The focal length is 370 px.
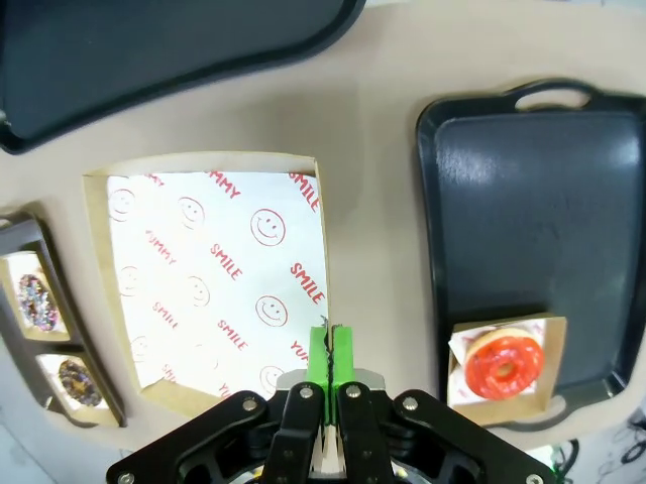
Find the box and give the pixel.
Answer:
[217,283]

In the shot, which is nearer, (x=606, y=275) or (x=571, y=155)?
(x=571, y=155)

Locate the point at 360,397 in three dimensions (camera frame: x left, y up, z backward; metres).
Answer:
(-0.010, -0.041, -0.097)

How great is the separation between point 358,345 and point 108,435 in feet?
1.824

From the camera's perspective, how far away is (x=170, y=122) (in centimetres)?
34.6

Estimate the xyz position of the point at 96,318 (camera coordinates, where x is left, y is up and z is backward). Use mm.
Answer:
(332, -99, -458)

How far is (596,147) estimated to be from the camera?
0.292m

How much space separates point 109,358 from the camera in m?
0.483

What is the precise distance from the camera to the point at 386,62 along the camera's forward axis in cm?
30.2

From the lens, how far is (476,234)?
1.118 feet

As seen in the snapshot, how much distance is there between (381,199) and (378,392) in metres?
0.261

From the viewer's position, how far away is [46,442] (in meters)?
2.167

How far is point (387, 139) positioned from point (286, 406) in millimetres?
284

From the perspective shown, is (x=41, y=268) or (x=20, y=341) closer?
(x=41, y=268)

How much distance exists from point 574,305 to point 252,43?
1.464 feet

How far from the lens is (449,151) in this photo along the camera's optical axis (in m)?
0.319

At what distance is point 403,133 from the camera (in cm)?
32.3

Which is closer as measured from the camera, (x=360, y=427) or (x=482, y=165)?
(x=360, y=427)
